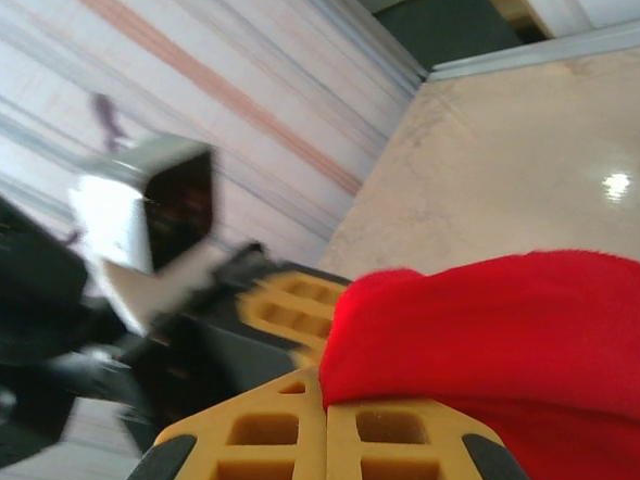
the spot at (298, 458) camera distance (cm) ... 5.9
